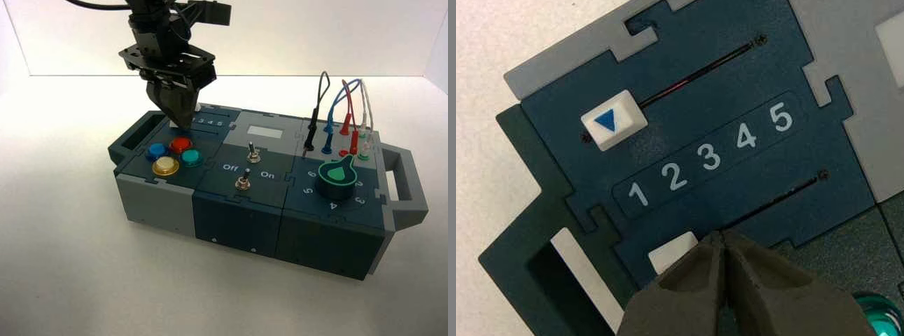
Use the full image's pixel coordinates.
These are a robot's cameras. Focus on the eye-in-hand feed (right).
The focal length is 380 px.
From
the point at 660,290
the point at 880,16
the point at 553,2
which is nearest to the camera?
the point at 660,290

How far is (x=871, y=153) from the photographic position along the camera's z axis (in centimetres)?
14.2

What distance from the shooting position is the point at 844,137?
141 mm

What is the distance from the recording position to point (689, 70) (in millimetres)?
135

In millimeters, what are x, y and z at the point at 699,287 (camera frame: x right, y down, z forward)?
(5, 28, 90)

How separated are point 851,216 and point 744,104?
0.062 meters

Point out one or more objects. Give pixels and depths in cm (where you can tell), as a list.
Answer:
- top slider (615, 119): 12.3 cm
- bottom slider (674, 252)

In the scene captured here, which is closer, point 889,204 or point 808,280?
point 808,280

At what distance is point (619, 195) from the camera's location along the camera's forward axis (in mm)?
143

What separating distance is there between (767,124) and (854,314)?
8.0cm

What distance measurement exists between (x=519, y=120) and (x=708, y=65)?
0.228 feet

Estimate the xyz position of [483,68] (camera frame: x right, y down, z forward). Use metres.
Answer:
(-0.109, -0.055, 0.217)

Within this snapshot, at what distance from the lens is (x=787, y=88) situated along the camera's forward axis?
0.449 feet

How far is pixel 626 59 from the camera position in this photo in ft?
0.437

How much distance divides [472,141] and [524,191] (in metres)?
0.040

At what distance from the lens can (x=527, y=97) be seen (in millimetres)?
135

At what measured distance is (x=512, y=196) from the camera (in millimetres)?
231

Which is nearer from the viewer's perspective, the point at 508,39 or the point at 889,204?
the point at 889,204
